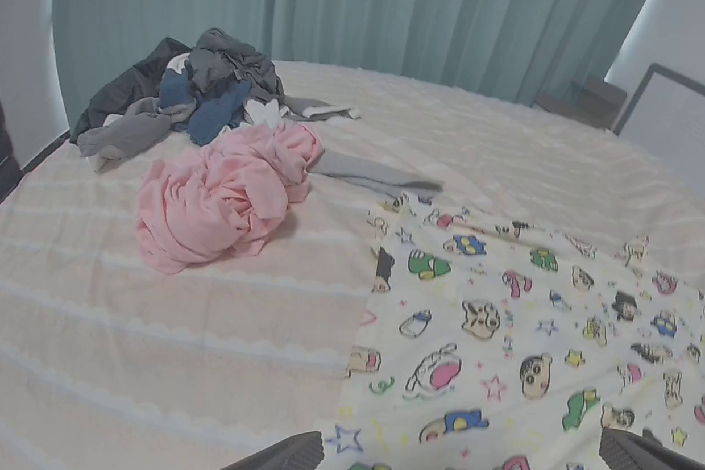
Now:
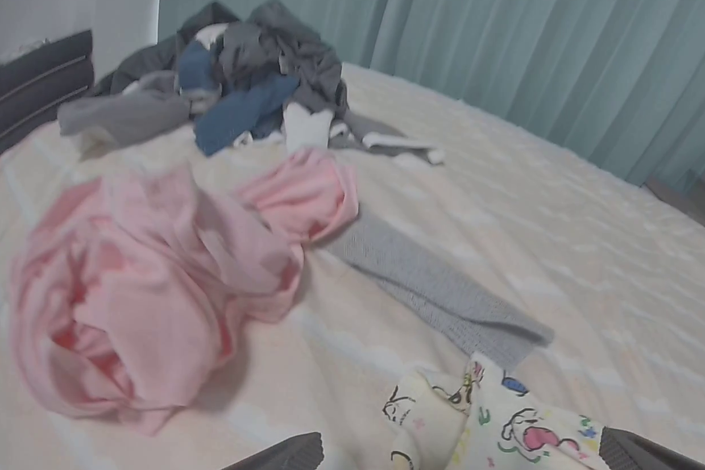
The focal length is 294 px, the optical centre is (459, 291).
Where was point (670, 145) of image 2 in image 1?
[549, 64]
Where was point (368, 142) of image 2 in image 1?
[307, 115]
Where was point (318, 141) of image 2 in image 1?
[278, 119]
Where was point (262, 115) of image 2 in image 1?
[233, 112]
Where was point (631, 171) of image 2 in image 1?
[519, 94]
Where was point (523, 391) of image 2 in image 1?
[430, 203]
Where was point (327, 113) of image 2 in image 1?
[274, 101]
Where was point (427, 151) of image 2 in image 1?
[348, 111]
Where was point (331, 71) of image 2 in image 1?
[269, 72]
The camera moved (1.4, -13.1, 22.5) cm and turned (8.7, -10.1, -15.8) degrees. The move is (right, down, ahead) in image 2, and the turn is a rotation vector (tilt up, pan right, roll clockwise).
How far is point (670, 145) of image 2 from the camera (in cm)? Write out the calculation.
Same point in image 1: (549, 64)
Lens distortion: too large to triangulate
Depth ≈ 111.0 cm
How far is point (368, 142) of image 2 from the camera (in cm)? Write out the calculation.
Same point in image 1: (307, 115)
Lens distortion: too large to triangulate
Depth ≈ 39.2 cm
